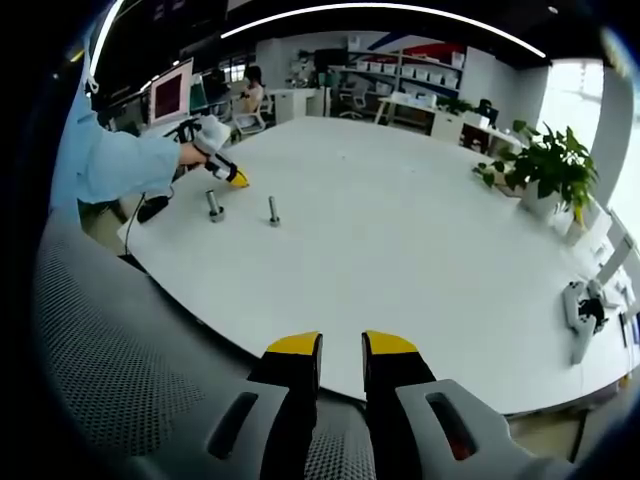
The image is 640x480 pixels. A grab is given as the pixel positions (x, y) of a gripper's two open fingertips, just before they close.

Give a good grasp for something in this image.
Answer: [[204, 210], [222, 198]]

